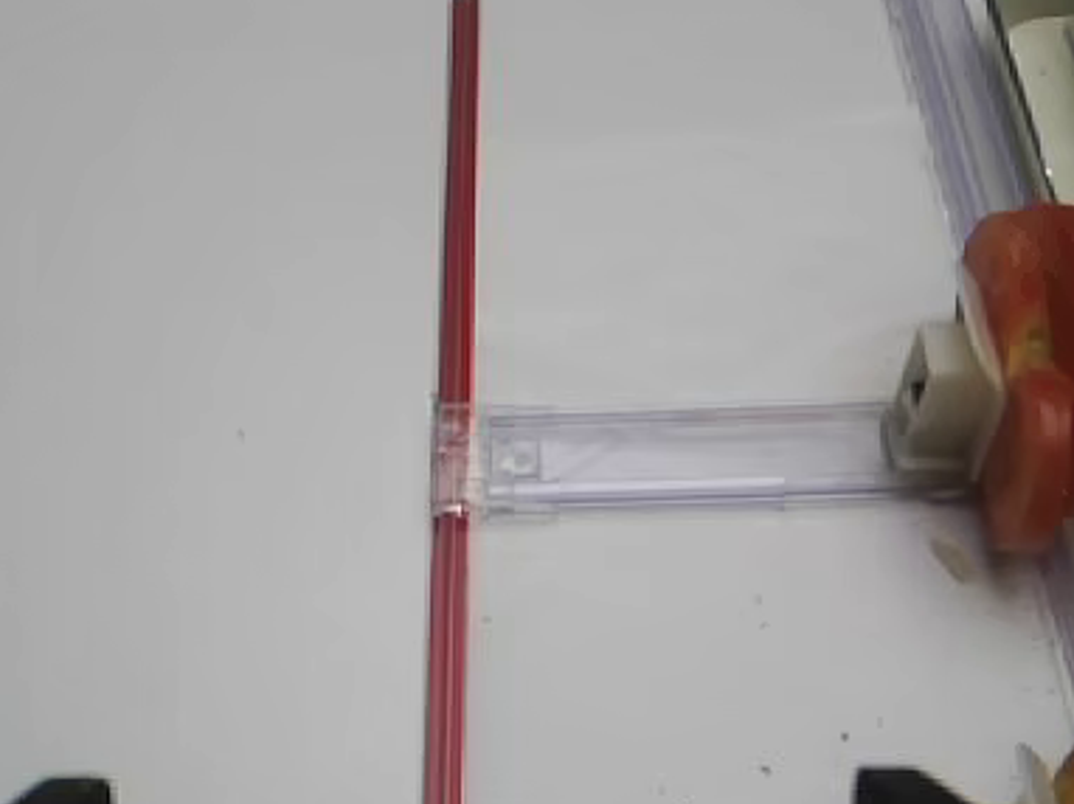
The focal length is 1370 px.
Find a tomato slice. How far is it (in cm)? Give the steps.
Location: (1027, 468)
Opposite edges: (1024, 553), (1031, 370)
Apparent span = sqrt((1031 - 1024)^2 + (553 - 370)^2) = 183 px
Real span: about 4.5 cm
Depth = focal length * real span / apparent span = 1370 * 4.5 / 183 = 33.7 cm
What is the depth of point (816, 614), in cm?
37.4
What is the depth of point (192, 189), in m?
0.485
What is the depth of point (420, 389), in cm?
42.7
